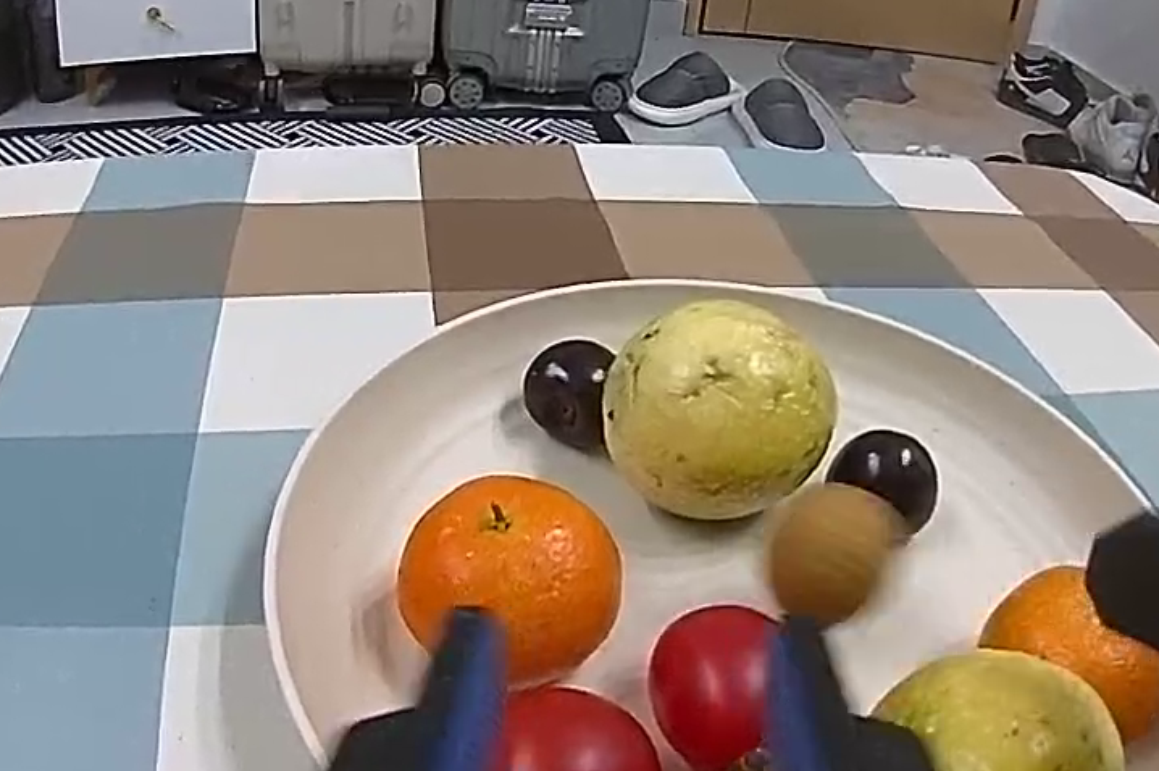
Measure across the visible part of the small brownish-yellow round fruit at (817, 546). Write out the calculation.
Physical size ≈ 2.5 cm
Edge pixels: (775, 524), (882, 581)
Apparent size = √((882 - 775)² + (581 - 524)²) = 121 px
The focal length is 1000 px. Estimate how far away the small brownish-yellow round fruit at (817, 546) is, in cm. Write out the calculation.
Distance from the camera = focal length × physical size / apparent size = 1000 × 2.5 / 121 = 20.7 cm
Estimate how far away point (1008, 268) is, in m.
0.380
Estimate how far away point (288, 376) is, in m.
0.264
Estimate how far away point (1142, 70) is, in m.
2.272
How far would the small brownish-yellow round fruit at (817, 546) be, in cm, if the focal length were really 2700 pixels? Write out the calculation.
Distance from the camera = focal length × physical size / apparent size = 2700 × 2.5 / 121 = 55.8 cm
